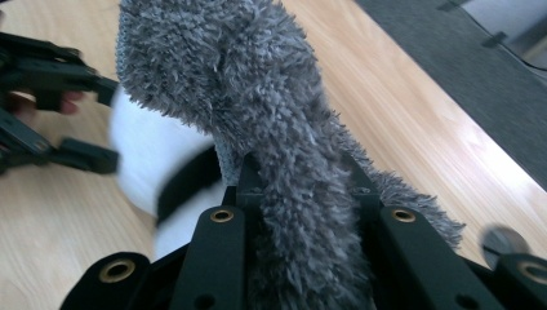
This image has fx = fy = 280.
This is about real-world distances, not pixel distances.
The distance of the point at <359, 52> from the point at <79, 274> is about 37.2 cm.
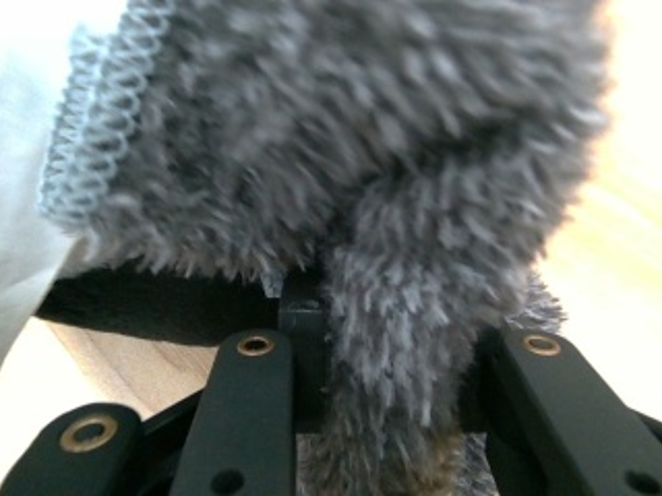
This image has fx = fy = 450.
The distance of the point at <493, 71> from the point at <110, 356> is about 15.1 cm.
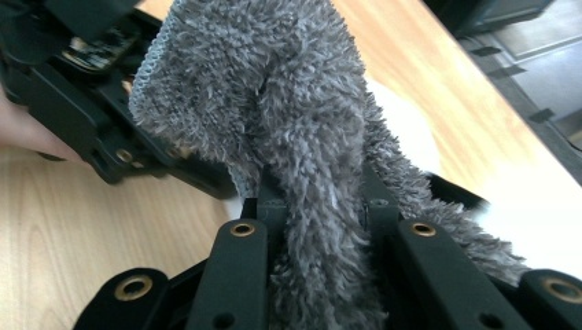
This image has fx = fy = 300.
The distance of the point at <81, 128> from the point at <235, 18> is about 9.0 cm.
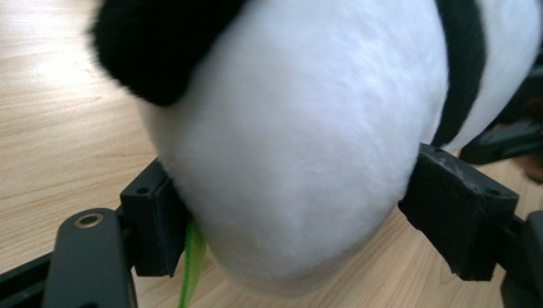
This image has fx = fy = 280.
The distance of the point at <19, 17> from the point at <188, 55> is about 29.6 cm.
